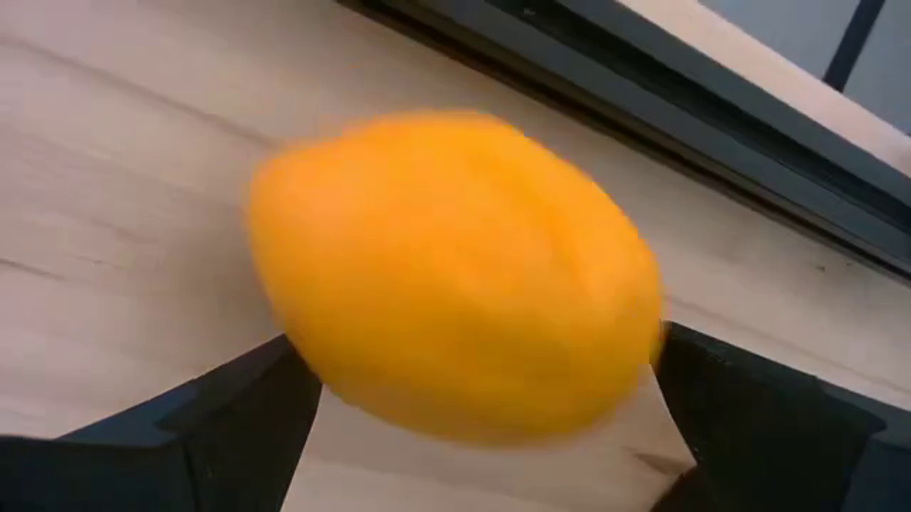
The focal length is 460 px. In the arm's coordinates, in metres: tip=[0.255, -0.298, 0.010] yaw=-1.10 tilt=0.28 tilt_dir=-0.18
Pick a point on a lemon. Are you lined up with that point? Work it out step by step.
Lemon: at (456, 278)
Spot straight below the gripper: (496, 337)
Error right in the picture ≈ -0.013 m
Error up in the picture ≈ 0.018 m
Picture right, in the arm's axes = (cos(yaw), sin(yaw)) = (cos(-1.10), sin(-1.10)) = (0.454, -0.891)
Picture up, in the arm's axes = (-sin(yaw), cos(yaw)) = (0.891, 0.454)
Move = error right * picture right + error up * picture up = -0.013 * (0.454, -0.891) + 0.018 * (0.891, 0.454) = (0.010, 0.020) m
Target = tip + move = (0.255, -0.298) + (0.010, 0.020) = (0.265, -0.278) m
Distance to move = sqrt(0.010^2 + 0.020^2) = 0.022 m
Lined up (within 0.02 m)? 0.022 >= 0.02, so no
